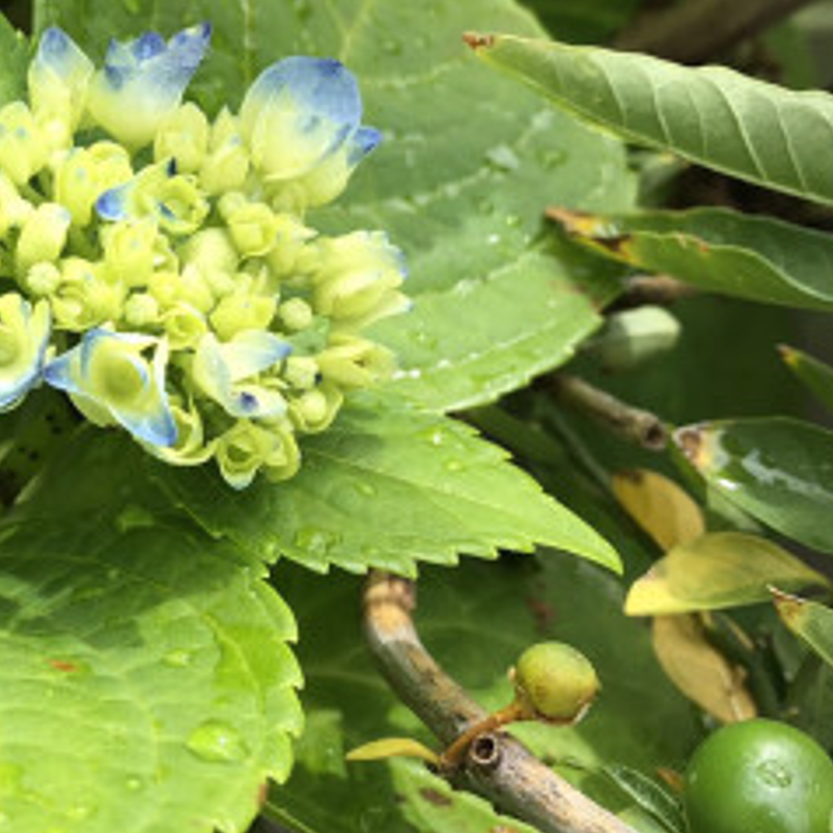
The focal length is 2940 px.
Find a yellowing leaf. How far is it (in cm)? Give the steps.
Pixel: (719, 575)
Edges: (628, 596), (813, 568)
Apparent size = √((813 - 628)² + (596 - 568)²) = 187 px
Actual size ≈ 2.0 cm
Depth = focal length × actual size / apparent size = 2940 × 2.0 / 187 = 31.4 cm
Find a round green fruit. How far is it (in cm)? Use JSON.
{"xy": [764, 803], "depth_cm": 27.5}
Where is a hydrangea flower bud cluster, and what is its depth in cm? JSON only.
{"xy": [162, 257], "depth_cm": 29.0}
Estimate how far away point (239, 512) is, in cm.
29.1
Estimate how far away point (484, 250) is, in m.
0.337
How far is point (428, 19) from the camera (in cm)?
35.0
